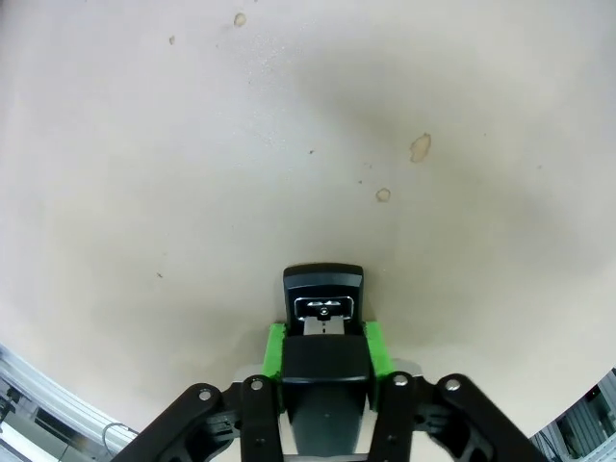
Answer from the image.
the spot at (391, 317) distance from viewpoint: 5.9 in
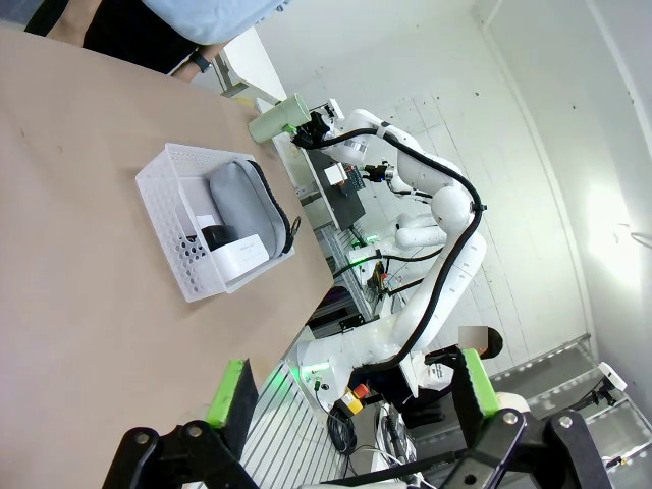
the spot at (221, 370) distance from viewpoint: 19.3 in
